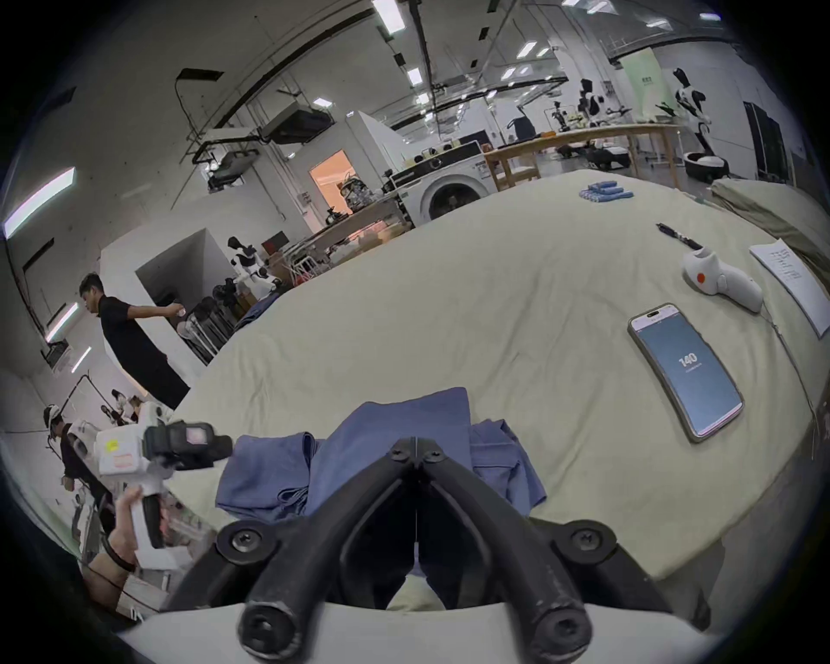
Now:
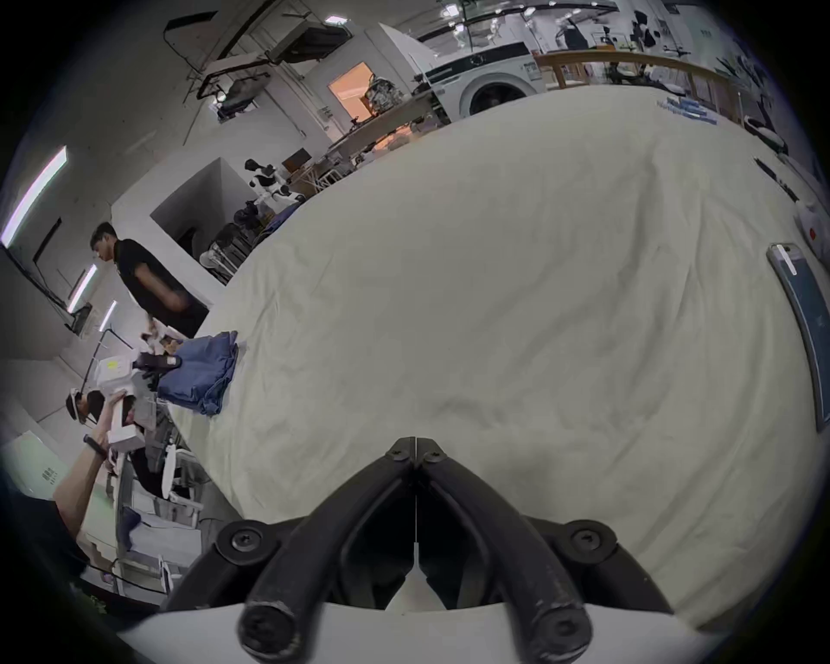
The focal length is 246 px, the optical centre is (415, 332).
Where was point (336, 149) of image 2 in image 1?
[313, 242]
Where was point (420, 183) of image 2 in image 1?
[377, 299]
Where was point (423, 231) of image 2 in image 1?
[375, 347]
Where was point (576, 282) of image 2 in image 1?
[459, 383]
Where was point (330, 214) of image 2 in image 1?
[307, 316]
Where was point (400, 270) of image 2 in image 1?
[358, 376]
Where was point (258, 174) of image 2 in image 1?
[239, 253]
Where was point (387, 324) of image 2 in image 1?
[350, 412]
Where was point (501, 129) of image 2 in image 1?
[443, 245]
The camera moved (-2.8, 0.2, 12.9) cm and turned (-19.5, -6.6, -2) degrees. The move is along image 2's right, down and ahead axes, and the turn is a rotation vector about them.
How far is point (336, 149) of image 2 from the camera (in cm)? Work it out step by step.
Same point in image 1: (313, 242)
Lens distortion: too large to triangulate
Depth ≈ 132.8 cm
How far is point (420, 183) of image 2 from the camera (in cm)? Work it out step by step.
Same point in image 1: (377, 299)
Lens distortion: too large to triangulate
Depth ≈ 38.6 cm
